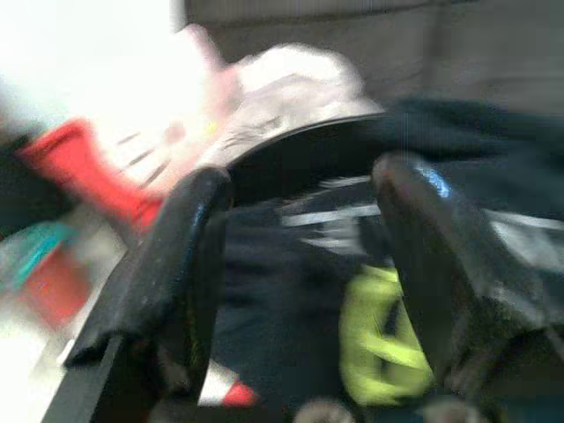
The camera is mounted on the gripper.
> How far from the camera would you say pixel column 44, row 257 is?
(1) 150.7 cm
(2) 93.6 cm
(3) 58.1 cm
2
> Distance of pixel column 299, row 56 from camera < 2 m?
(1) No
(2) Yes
2
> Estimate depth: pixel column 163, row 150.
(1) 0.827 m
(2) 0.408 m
1
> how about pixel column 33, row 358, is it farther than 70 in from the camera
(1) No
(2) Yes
1
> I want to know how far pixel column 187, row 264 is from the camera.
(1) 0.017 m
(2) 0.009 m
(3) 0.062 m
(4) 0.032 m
3
